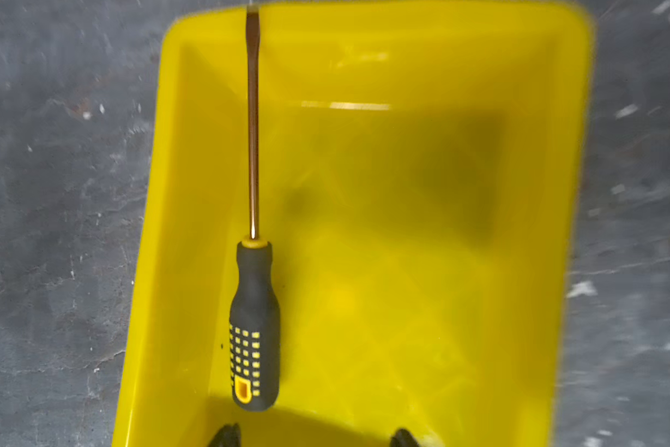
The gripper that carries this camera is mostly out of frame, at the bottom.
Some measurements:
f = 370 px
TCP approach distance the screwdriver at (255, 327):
8.9 centimeters
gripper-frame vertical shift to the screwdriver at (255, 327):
3.9 centimeters down
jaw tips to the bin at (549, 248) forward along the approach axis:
5.3 centimeters
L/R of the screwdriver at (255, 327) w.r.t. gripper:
left
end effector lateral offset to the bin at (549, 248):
8.5 centimeters right
